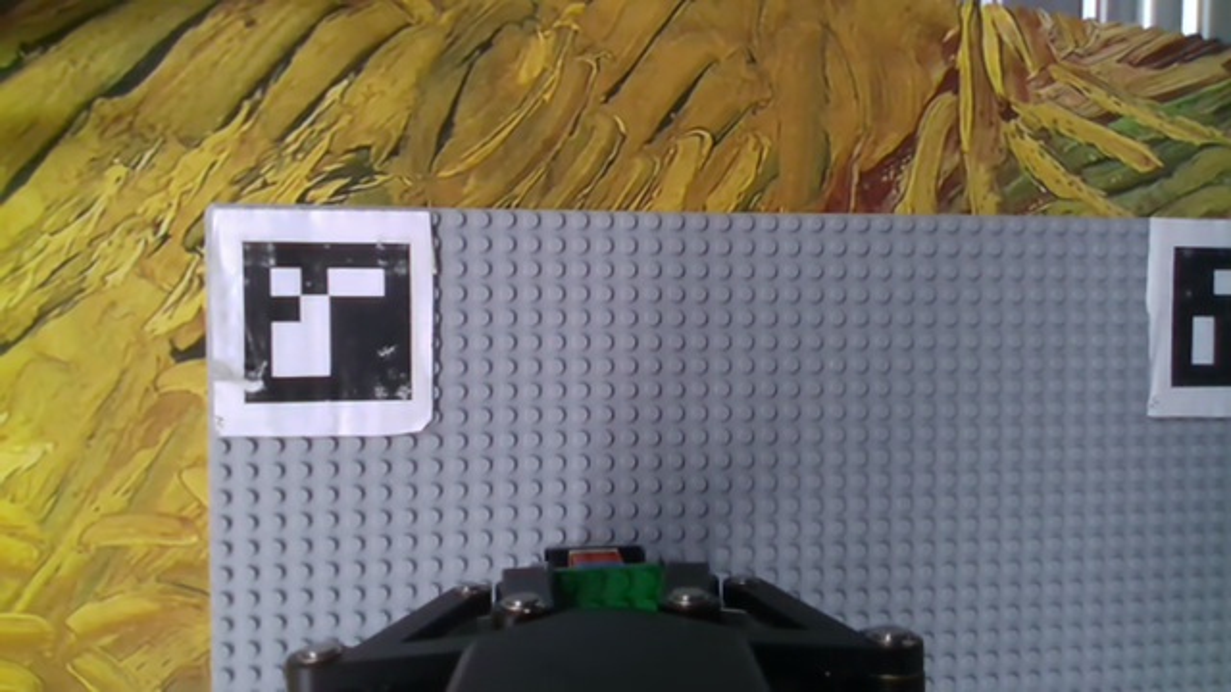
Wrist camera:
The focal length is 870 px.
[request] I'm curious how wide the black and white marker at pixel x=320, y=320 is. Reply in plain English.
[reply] A grasp on the black and white marker at pixel x=320, y=320 requires a jaw opening of about 0.067 m.
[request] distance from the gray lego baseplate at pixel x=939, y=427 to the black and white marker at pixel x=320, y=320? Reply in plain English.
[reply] The distance separating the gray lego baseplate at pixel x=939, y=427 and the black and white marker at pixel x=320, y=320 is roughly 0.208 m.
